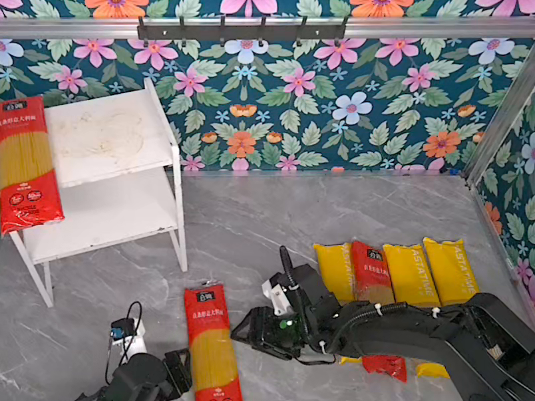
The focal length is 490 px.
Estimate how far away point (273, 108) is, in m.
1.12
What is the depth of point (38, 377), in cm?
91.5
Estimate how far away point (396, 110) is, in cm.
113.0
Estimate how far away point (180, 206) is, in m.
0.88
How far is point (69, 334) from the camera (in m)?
0.97
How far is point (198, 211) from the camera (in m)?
1.16
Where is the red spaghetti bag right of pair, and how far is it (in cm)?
(28, 187), 72.1 cm
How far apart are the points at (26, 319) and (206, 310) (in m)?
0.37
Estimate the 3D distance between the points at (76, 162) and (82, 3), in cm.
34.7
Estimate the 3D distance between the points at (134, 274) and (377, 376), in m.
0.53
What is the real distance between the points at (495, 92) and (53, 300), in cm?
105.8
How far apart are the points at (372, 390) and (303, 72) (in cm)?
65.7
